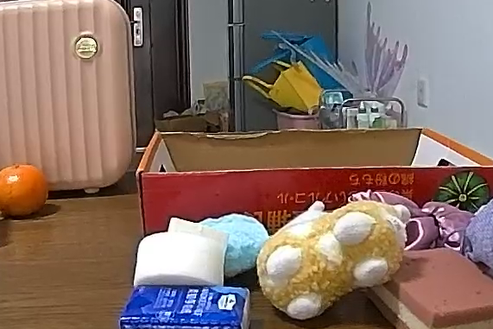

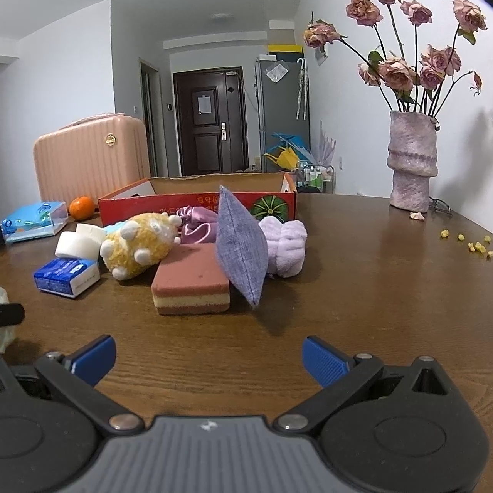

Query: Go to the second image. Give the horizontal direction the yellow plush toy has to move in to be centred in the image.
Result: right
